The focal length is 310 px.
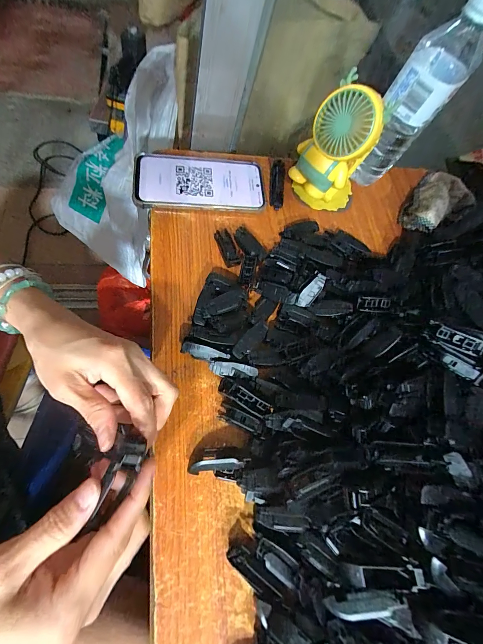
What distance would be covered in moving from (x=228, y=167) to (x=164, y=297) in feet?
0.660

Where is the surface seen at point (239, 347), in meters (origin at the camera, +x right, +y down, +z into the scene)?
(-0.004, 0.024, 0.318)

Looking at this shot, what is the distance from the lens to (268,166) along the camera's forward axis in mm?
433

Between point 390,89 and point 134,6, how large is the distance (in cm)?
141.1

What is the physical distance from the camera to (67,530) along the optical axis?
0.166 meters

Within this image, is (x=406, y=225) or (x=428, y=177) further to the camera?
(x=428, y=177)

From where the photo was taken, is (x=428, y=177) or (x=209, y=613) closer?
(x=209, y=613)

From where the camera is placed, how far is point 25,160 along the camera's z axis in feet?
3.319

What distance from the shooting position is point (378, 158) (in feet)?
1.369

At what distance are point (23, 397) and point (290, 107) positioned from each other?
921 mm

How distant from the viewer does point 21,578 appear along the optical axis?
0.507 ft

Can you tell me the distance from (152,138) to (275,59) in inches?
10.50

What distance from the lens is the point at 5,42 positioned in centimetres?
113.4

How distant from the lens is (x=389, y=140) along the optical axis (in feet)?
1.281

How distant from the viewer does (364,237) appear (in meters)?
0.426

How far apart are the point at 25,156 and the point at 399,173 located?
1.221 meters

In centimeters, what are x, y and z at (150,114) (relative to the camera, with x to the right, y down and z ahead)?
(-18.1, -41.3, 56.9)

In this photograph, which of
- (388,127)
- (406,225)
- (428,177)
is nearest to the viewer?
(388,127)

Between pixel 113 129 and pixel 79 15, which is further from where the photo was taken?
pixel 79 15

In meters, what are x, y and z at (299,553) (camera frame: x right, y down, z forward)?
(0.044, 0.183, 0.264)

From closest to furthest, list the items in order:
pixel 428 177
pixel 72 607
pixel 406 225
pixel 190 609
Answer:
pixel 72 607, pixel 190 609, pixel 406 225, pixel 428 177

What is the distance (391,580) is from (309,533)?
0.060 meters

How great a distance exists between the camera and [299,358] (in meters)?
0.316
